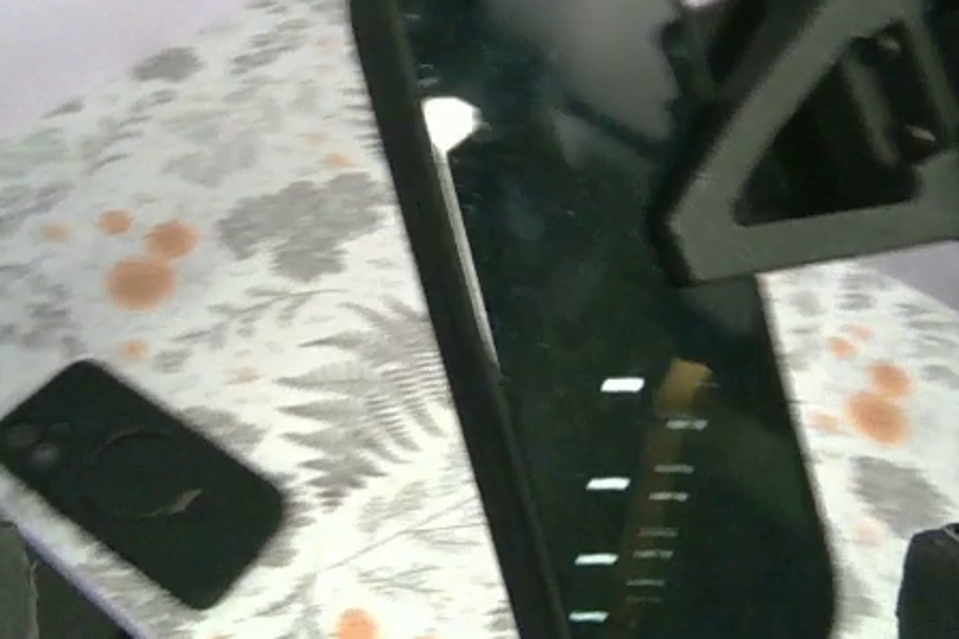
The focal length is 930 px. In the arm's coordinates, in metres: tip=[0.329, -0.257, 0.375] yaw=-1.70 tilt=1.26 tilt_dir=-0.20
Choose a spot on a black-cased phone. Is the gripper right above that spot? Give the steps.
Black-cased phone: at (140, 479)
Spot straight below the gripper: below the picture
Offset right in the picture ≈ -0.100 m
Offset up in the picture ≈ 0.213 m
Picture right, in the arm's axes = (cos(yaw), sin(yaw)) = (cos(-1.70), sin(-1.70)) = (-0.129, -0.992)
Picture up, in the arm's axes = (-sin(yaw), cos(yaw)) = (0.992, -0.129)
Move = offset right * picture right + offset up * picture up = -0.100 * (-0.129, -0.992) + 0.213 * (0.992, -0.129) = (0.224, 0.072) m
Target = tip + move = (0.329, -0.257) + (0.224, 0.072) = (0.553, -0.185) m
Length of the move = sqrt(0.224^2 + 0.072^2) = 0.235 m
Lined up (within 0.02 m)? 0.235 >= 0.02, so no
